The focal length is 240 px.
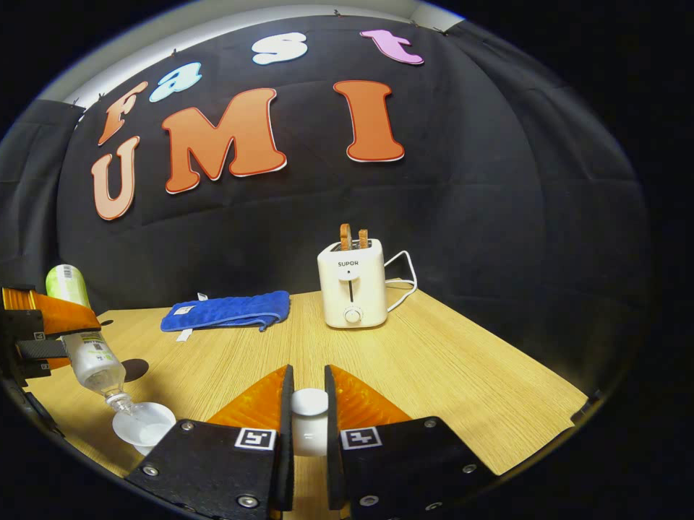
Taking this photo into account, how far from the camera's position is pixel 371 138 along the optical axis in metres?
0.518

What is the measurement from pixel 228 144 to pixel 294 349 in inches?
22.96

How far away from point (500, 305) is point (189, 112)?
1095 millimetres

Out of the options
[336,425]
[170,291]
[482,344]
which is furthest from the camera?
[170,291]

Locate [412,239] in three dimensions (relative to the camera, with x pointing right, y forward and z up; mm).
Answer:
(181, 618, 64)

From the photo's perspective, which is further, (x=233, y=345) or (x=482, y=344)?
(x=233, y=345)

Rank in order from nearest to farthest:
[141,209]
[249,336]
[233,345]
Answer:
[233,345]
[249,336]
[141,209]

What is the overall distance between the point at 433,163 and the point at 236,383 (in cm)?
69.1

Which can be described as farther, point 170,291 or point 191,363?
point 170,291

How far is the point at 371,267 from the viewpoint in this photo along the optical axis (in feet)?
1.248

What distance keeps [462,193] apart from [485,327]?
42.9cm

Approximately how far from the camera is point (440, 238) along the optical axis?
0.605 m

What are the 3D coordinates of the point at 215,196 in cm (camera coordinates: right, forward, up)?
(-34.3, 52.5, 19.7)

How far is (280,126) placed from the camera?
1.609 ft

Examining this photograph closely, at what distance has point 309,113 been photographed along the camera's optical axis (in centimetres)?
48.6

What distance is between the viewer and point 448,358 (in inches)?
10.94

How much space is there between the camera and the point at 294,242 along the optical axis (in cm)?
59.1

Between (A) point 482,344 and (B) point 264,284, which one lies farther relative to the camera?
(B) point 264,284

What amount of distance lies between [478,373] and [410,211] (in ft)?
1.551

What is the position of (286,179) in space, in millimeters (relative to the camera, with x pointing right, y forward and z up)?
(-145, 539, 232)

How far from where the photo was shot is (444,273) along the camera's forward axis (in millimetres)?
614

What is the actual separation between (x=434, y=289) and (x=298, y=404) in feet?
1.988

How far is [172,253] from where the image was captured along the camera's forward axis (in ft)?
1.785
